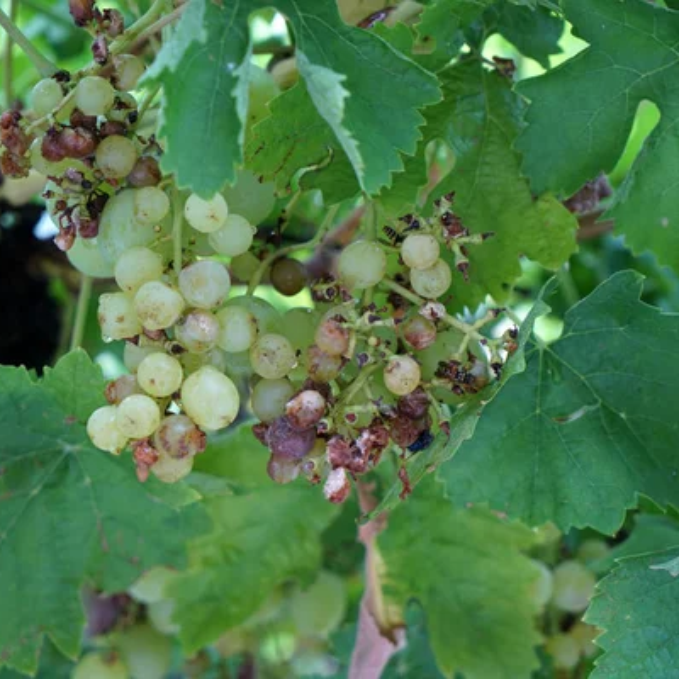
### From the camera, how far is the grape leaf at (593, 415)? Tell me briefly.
463 millimetres from the camera.

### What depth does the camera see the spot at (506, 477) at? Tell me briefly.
461 millimetres or so.

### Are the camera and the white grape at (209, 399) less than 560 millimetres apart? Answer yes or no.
yes

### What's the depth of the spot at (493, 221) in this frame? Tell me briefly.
473 millimetres.

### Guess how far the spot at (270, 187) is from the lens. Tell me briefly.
Depth: 440 millimetres.

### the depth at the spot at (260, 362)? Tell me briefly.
About 413 millimetres.

